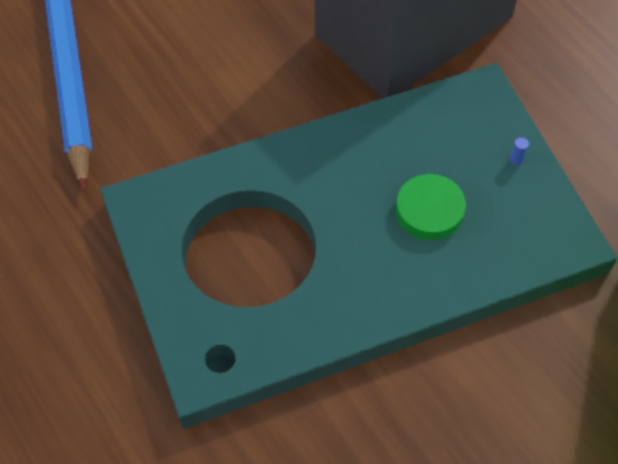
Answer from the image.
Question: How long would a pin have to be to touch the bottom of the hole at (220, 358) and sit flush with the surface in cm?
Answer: 1.0

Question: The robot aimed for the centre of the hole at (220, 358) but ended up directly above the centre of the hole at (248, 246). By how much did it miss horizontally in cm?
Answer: 4.7

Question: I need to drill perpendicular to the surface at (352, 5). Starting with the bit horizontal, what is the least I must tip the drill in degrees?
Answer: 0

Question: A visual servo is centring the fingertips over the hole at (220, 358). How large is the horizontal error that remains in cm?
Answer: 12.0

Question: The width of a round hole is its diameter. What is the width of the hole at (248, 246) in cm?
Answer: 5.1

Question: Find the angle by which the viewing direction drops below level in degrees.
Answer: 59

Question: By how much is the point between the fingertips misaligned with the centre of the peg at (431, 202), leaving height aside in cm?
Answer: 18.4

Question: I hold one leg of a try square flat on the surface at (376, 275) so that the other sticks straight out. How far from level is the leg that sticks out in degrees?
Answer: 90

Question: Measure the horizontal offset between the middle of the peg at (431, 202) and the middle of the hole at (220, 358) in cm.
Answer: 10.0

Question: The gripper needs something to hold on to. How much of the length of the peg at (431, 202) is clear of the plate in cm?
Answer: 0.6

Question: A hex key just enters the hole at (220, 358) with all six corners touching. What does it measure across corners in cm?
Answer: 1.1

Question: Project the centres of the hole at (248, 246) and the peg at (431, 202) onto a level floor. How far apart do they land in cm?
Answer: 7.1

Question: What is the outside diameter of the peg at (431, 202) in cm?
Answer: 2.6

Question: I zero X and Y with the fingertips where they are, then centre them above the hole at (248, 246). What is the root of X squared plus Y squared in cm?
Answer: 16.4

